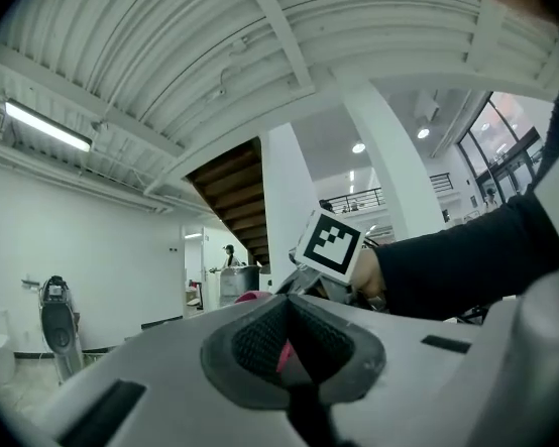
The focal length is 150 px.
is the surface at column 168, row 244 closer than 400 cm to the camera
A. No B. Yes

B

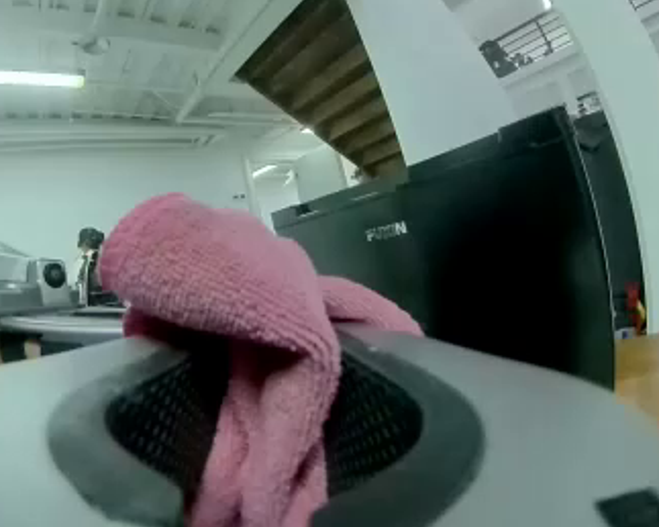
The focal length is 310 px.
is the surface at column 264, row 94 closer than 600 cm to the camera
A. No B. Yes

B

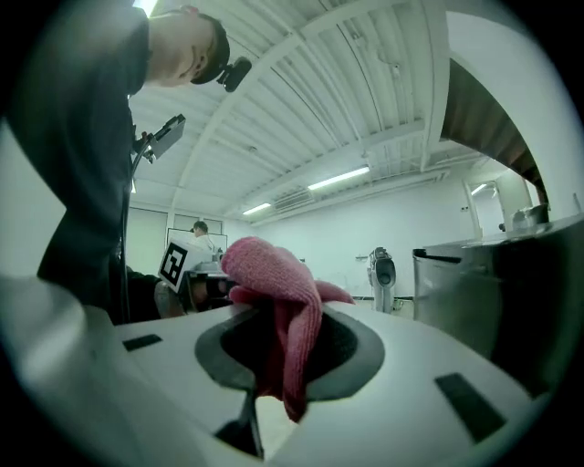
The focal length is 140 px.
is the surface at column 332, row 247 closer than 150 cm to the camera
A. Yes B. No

B

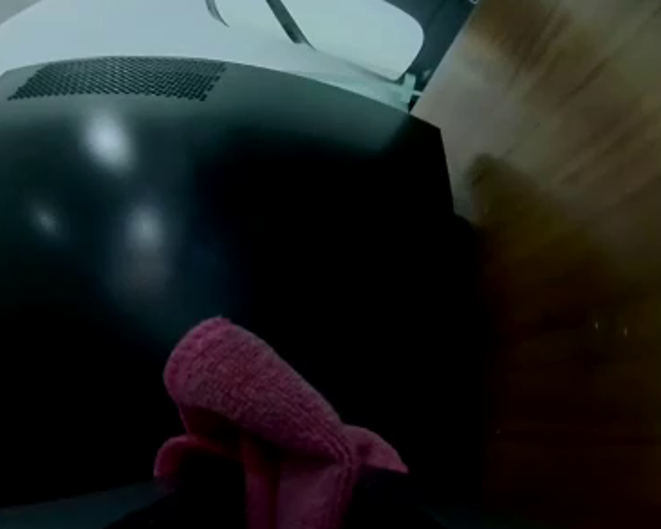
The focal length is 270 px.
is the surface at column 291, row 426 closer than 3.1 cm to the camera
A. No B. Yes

A

